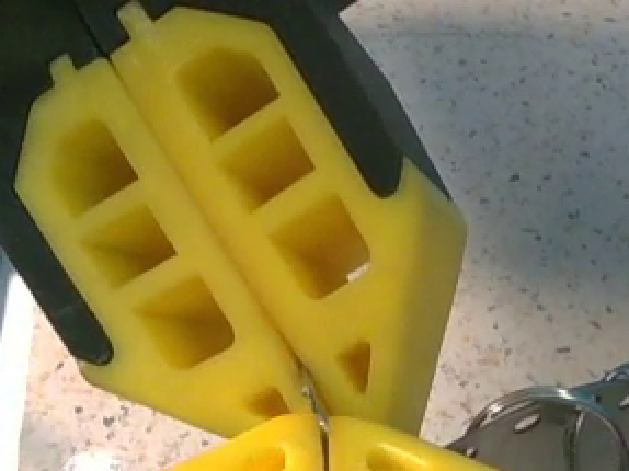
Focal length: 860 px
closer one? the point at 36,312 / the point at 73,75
the point at 73,75
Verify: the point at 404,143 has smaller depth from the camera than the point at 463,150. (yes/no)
yes
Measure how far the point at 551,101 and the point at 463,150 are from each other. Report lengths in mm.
about 43 mm
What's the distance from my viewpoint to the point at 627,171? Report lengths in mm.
about 321 mm
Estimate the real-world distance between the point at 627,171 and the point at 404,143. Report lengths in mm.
about 237 mm
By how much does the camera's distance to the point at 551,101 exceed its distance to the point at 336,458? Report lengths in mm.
about 264 mm
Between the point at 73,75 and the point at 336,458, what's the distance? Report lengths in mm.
about 61 mm
